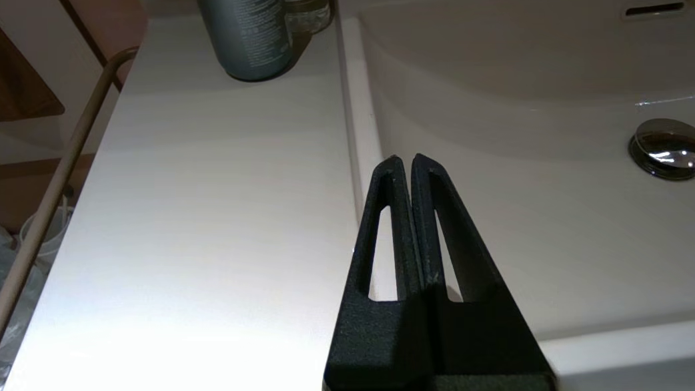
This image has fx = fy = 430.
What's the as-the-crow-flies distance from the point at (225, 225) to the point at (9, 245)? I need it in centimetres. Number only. 72.7
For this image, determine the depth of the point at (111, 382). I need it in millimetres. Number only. 268
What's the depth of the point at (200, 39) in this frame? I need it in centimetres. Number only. 49.7
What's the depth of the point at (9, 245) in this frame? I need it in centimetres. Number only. 82.4
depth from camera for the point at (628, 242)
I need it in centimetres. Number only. 36.0
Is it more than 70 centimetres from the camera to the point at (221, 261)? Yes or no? No
